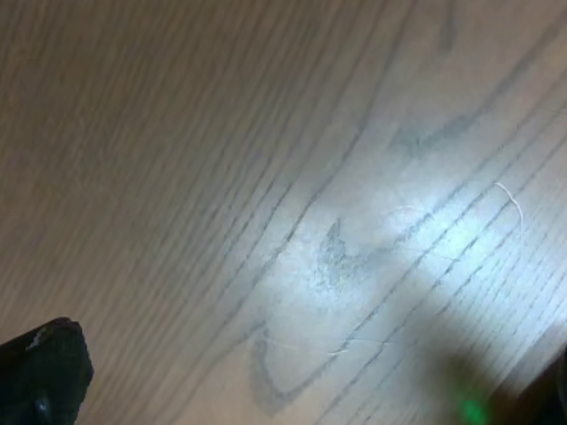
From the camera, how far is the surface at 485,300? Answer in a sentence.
From the lens, the surface at 485,300 is about 0.287 meters away.
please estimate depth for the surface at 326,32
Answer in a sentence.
The distance from the camera to the surface at 326,32 is 0.218 meters.
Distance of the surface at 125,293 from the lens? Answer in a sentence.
The range from the camera to the surface at 125,293 is 0.256 meters.
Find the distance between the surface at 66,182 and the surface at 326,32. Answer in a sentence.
A straight line from the surface at 66,182 to the surface at 326,32 would be 0.136 meters long.
